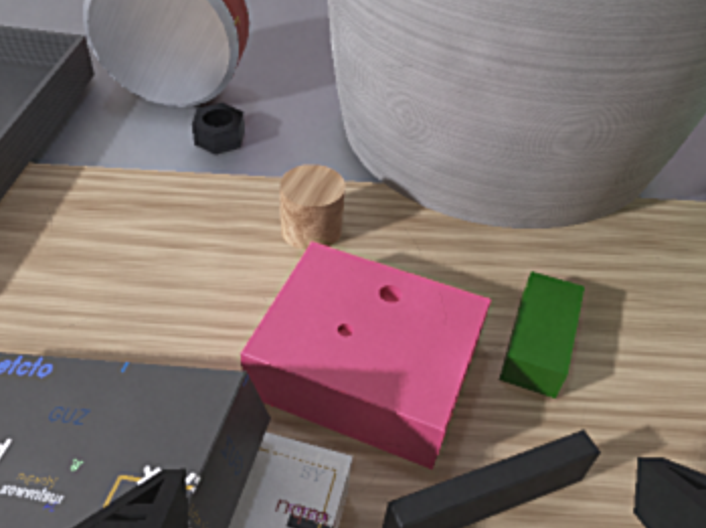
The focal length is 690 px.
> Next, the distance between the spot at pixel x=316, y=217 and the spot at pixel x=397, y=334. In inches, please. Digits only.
3
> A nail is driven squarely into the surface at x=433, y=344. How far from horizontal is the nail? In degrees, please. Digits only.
90
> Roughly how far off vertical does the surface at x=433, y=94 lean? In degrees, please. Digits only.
7
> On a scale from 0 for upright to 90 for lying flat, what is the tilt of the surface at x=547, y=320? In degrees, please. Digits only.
90
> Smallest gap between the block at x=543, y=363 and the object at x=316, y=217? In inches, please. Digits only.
3
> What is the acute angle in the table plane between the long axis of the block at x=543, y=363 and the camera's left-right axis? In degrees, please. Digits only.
70
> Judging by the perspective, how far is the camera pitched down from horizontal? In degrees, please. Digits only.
46
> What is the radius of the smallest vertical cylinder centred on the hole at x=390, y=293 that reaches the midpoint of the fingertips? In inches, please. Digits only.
5
